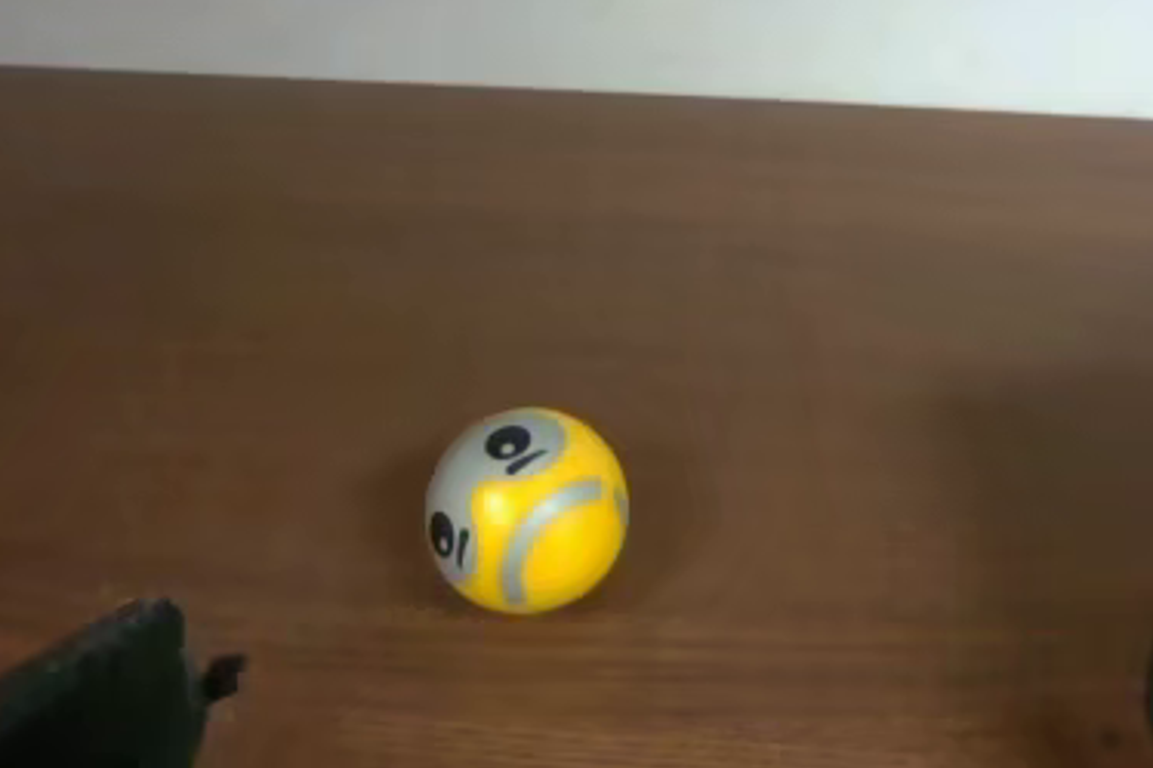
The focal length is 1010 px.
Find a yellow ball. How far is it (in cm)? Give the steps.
Position in the image: (528, 488)
Edges: (527, 408), (527, 612)
Span in pixels = 612 − 408 = 204 px
Physical span ≈ 5.7 cm
Distance = focal length × physical span / span in pixels = 1010 × 5.7 / 204 = 28.2 cm
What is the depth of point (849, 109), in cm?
61.1
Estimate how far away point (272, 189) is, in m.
0.508
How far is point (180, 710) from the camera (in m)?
0.093
